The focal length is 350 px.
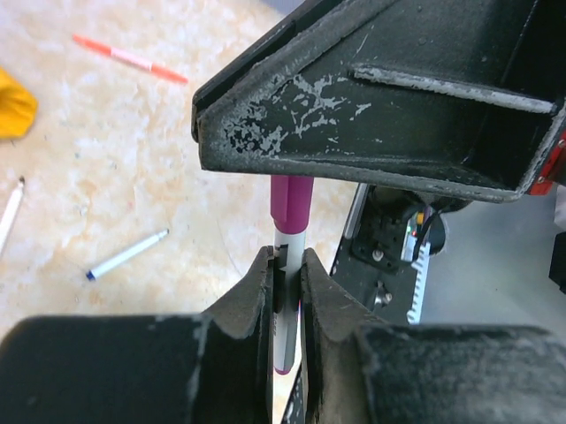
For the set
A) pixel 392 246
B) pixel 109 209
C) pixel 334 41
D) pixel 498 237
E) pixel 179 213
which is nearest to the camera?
pixel 334 41

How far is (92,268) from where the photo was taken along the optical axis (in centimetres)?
31.8

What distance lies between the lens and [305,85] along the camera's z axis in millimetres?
69

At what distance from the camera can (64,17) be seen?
41.6 cm

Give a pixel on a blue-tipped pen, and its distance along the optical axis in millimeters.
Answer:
[126,254], 333 millimeters

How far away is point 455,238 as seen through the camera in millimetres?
513

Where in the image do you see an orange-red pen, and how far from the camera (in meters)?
[128,58], 0.421 meters

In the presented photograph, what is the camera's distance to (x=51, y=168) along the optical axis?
0.341 metres

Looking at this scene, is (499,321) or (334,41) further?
(499,321)

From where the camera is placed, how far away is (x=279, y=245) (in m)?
0.113

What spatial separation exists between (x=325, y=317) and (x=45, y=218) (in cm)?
34.0

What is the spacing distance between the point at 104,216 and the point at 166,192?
0.067 m

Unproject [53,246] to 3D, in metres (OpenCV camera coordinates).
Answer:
(-0.215, 0.031, 0.315)

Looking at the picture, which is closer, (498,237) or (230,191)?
(230,191)

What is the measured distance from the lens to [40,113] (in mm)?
358

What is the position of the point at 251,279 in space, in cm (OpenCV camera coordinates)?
(-1.1, 2.0, 10.5)

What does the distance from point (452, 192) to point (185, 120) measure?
392 mm

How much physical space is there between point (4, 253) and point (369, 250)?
376 mm

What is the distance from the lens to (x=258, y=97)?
0.067m
